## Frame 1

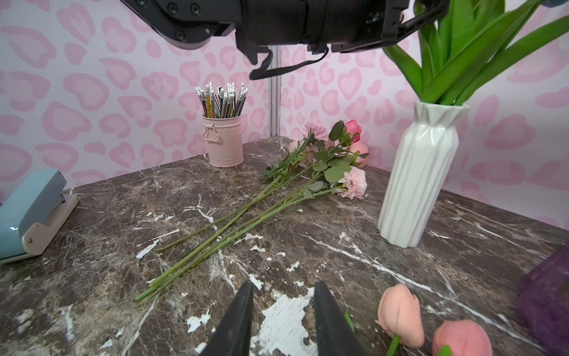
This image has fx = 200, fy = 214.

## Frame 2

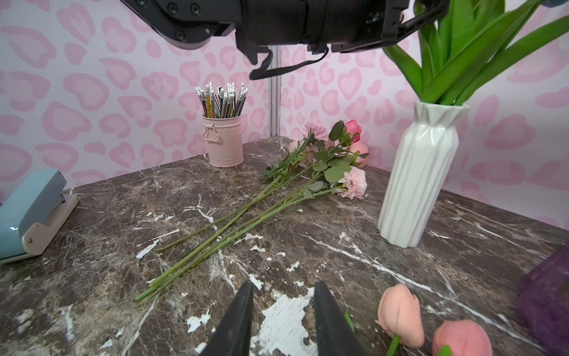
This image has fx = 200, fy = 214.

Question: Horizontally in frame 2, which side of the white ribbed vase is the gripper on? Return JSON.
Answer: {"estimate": "left"}

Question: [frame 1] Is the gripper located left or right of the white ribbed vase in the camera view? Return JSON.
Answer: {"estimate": "left"}

